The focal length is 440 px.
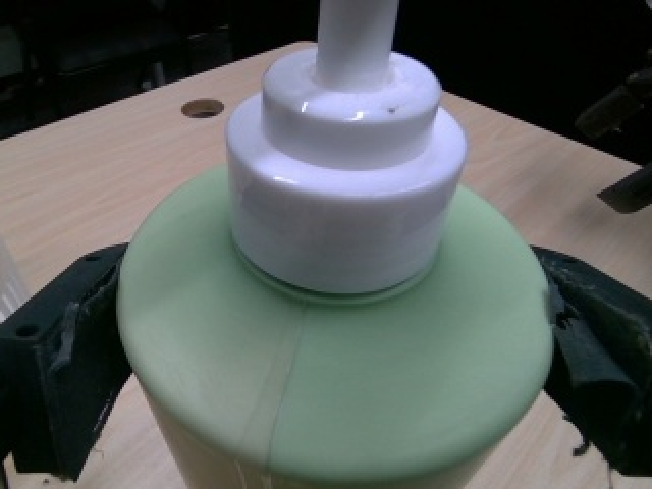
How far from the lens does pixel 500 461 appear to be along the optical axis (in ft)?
0.78

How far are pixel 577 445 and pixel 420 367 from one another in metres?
0.24

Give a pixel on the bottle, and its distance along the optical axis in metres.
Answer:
(333, 347), 0.065 metres

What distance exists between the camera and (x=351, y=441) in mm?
57

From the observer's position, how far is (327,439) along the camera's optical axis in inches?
2.23

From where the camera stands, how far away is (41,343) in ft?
0.19

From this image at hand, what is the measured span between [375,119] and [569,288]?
51 mm

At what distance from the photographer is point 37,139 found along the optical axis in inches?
17.21

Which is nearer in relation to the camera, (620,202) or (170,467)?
(170,467)

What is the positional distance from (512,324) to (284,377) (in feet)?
0.12

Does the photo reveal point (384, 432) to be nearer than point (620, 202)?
Yes

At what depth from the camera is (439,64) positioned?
1.31 metres

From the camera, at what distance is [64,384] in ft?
0.20

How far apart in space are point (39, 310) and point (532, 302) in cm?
7.9

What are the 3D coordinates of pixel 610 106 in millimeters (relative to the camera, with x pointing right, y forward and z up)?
(221, 366, 108)

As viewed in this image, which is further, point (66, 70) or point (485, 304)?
point (66, 70)

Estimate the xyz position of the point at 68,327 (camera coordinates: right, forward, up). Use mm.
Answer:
(-40, 64, -13)

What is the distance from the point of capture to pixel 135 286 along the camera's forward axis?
73 millimetres
